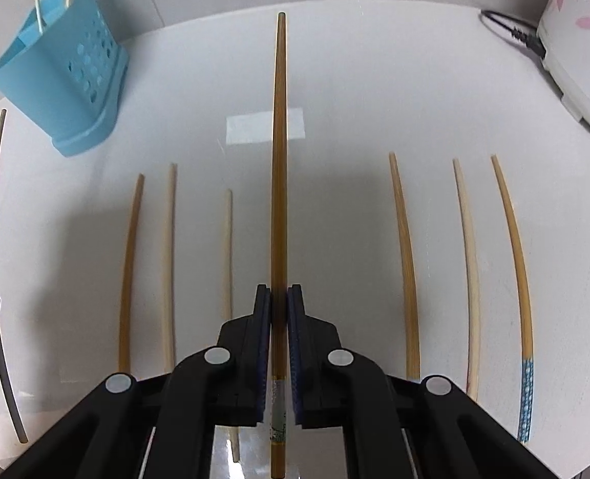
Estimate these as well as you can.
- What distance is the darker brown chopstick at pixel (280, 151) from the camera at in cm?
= 13.7
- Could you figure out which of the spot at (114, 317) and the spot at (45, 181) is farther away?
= spot at (45, 181)
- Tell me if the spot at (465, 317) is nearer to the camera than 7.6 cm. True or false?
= false
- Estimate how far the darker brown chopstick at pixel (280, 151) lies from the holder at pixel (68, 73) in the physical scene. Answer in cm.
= 21.9
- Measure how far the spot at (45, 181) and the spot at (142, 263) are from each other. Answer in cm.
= 17.5
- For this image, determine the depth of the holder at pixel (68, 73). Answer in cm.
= 19.1
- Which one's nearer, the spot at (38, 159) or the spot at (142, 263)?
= spot at (142, 263)
